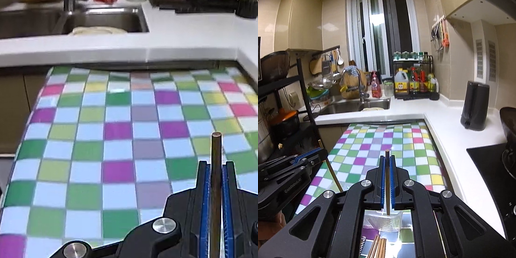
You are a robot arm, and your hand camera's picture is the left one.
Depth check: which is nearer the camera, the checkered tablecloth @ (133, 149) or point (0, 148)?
checkered tablecloth @ (133, 149)
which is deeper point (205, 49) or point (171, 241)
point (205, 49)
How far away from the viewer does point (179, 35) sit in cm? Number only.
77.7
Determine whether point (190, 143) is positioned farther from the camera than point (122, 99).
no
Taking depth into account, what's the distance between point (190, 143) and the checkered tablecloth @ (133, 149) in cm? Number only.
9.8
